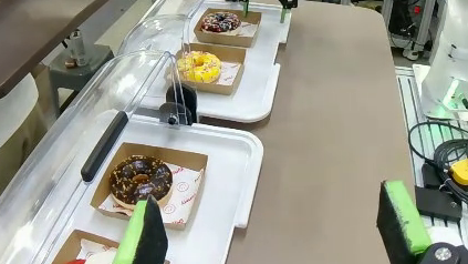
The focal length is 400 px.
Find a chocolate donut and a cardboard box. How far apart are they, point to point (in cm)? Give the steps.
Chocolate donut: at (217, 22), depth ≈ 93.8 cm
Cardboard box: at (253, 19), depth ≈ 99.2 cm
Offset in the image plane ≈ 9.0 cm
Depth offset = 99.2 − 93.8 = 5.4 cm
Total distance = √(offset in the image plane² + depth offset²) = √(9.0² + 5.4²) = 10.5 cm
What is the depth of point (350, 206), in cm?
55.9
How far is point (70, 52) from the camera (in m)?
1.757
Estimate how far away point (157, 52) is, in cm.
54.9
